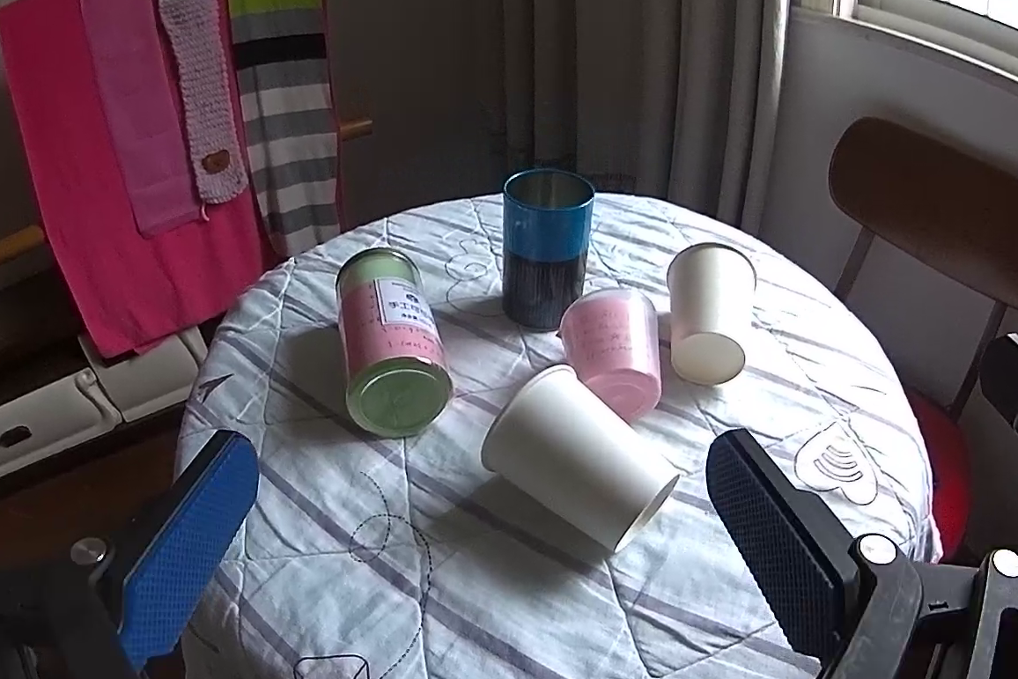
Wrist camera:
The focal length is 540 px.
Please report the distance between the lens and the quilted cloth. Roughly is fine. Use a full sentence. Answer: The photo places the quilted cloth at a depth of 0.22 meters.
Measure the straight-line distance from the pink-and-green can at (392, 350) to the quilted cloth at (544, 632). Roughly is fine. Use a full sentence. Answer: The Euclidean distance from the pink-and-green can to the quilted cloth measures 0.18 meters.
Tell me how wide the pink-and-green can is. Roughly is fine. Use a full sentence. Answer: The real-world width of the pink-and-green can is close to 0.06 meters.
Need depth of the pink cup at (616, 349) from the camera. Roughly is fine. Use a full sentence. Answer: The camera depth at the pink cup at (616, 349) is 0.32 meters.
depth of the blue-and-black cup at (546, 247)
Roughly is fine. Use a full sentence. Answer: The blue-and-black cup at (546, 247) appears at a camera distance of 0.38 meters.
